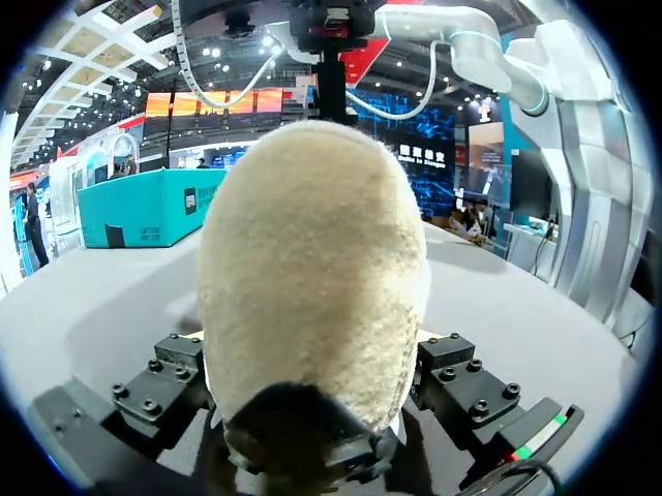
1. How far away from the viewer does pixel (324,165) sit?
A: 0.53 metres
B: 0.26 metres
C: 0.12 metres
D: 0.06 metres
D
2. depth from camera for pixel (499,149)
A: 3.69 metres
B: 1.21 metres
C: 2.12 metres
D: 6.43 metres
C
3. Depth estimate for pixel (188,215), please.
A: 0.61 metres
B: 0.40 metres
B
